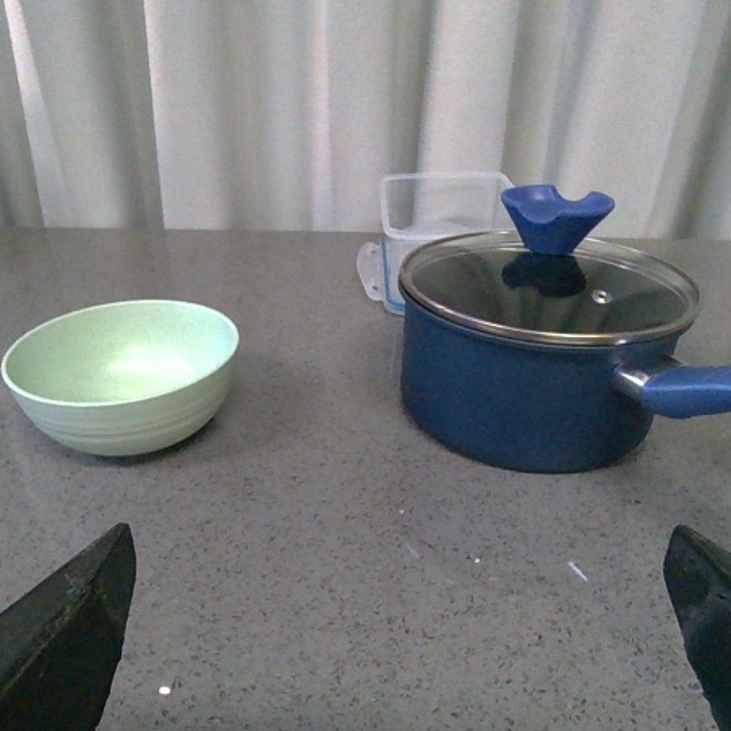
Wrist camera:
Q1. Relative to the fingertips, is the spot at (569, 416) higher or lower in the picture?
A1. Higher.

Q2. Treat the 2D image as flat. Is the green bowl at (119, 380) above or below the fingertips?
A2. Above.

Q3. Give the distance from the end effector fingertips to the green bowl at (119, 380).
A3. Roughly 356 mm.

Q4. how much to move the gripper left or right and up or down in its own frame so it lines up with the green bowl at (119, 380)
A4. 150 mm to the left, 132 mm down.

